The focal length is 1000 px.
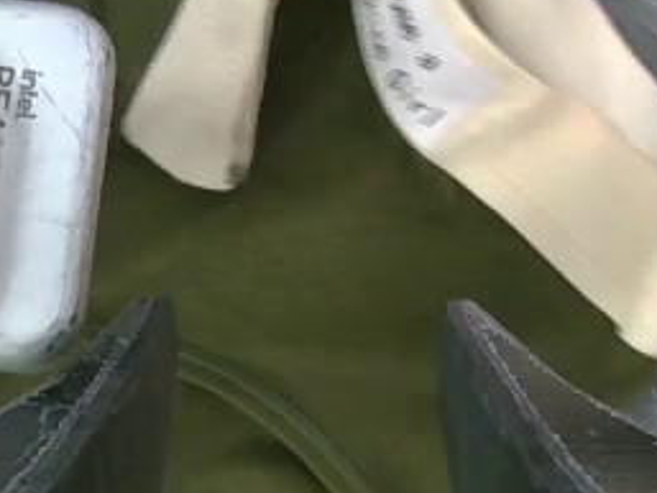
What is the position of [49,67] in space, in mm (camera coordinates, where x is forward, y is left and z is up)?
(105, 30, 19)

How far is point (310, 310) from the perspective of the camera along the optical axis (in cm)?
27.2

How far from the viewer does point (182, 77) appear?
266mm

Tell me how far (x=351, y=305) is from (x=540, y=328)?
0.050m

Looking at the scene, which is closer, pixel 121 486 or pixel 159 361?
pixel 121 486

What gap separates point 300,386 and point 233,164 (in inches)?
2.46

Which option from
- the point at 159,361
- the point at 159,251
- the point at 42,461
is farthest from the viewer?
the point at 159,251

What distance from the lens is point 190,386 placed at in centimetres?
27.8

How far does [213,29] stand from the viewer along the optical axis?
10.32 inches

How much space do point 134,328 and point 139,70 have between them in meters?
0.168

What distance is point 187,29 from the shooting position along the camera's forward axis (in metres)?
0.267

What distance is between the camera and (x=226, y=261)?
27.8 centimetres

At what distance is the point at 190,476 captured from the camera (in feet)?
0.902

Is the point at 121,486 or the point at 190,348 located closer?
the point at 121,486

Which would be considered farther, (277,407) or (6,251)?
(277,407)

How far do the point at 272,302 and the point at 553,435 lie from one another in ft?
0.599

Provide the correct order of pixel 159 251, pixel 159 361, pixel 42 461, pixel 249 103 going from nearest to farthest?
pixel 42 461 → pixel 159 361 → pixel 249 103 → pixel 159 251

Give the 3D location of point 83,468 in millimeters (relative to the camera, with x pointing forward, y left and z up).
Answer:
(92, 22, -20)

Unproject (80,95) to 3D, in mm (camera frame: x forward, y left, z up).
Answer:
(106, 26, 16)

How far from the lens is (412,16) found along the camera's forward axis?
24.8 centimetres

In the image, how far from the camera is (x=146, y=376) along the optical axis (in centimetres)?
12.3

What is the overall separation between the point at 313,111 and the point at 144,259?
63mm

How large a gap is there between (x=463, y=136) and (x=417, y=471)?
0.088 meters
